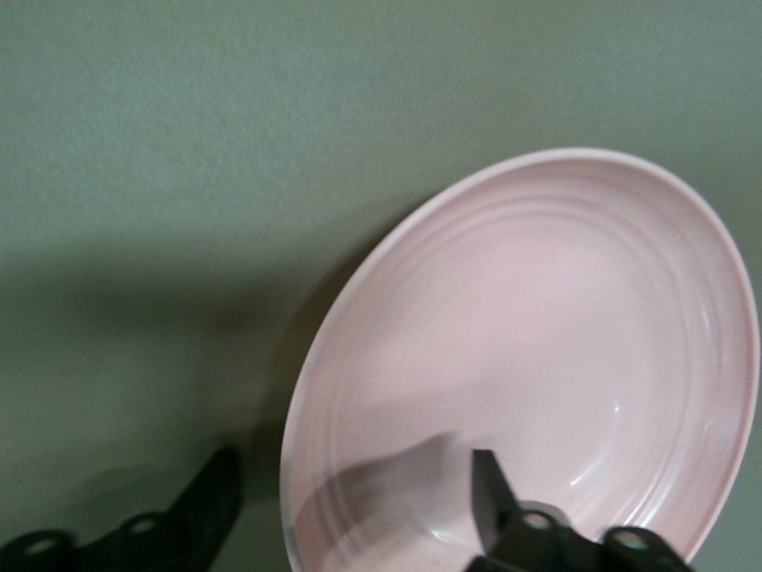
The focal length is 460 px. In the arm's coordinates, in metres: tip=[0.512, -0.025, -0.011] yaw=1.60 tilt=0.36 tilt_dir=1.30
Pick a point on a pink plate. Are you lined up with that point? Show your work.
Pink plate: at (556, 316)
Going straight down, the gripper lands at: (355, 465)
Offset right in the picture ≈ 0.077 m
Offset up in the picture ≈ 0.049 m
Picture right, in the arm's axes = (cos(yaw), sin(yaw)) = (cos(1.60), sin(1.60)) = (-0.029, 1.000)
Picture up, in the arm's axes = (-sin(yaw), cos(yaw)) = (-1.000, -0.029)
Move = offset right × picture right + offset up × picture up = 0.077 × (-0.029, 1.000) + 0.049 × (-1.000, -0.029) = (-0.051, 0.076) m
New position = tip + move = (0.512, -0.025) + (-0.051, 0.076) = (0.461, 0.051) m
Length of the move = √((-0.051)² + 0.076²) = 0.092 m
Lined up (within 0.02 m)? 0.092 ≥ 0.02, so no
